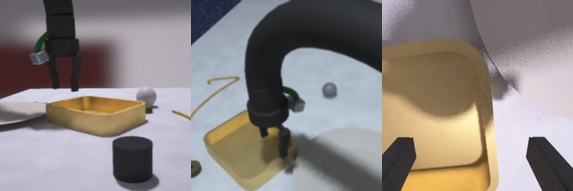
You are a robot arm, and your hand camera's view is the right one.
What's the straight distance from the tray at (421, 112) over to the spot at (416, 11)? The distance of the tray at (421, 112) from the spot at (416, 11) is about 9.4 centimeters.
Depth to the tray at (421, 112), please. From the viewpoint of this photo, the tray at (421, 112) is 14.7 centimeters away.
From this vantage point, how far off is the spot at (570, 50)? The depth of the spot at (570, 50) is 12.9 centimeters.
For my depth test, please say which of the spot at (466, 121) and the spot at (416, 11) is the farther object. Of the spot at (466, 121) and the spot at (416, 11), the more remote from the camera is the spot at (466, 121).
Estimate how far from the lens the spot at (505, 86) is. The depth of the spot at (505, 86) is 14.3 centimeters.
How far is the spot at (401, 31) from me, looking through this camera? Looking through the camera, the spot at (401, 31) is about 12.1 centimeters away.
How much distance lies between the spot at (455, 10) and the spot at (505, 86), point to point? The spot at (505, 86) lies at a distance from the spot at (455, 10) of about 8.2 centimeters.
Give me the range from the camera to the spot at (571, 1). The spot at (571, 1) appears at a camera distance of 11.6 centimeters.
